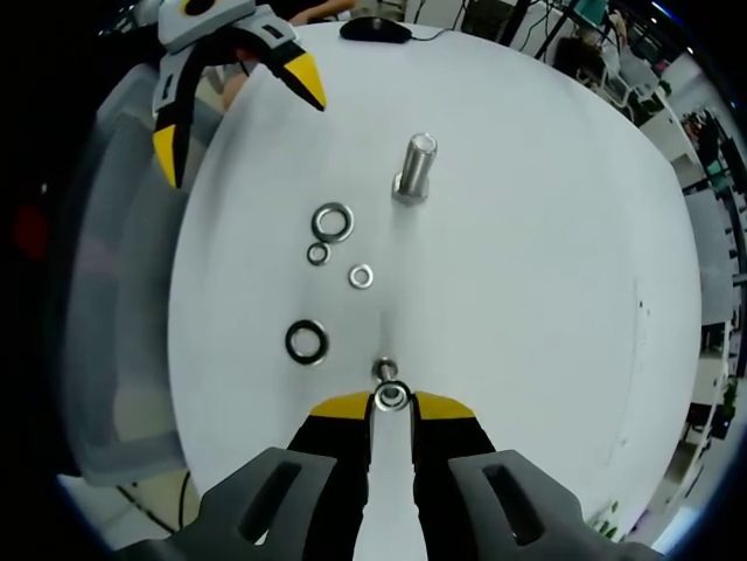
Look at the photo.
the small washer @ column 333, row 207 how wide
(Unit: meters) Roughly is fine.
0.03

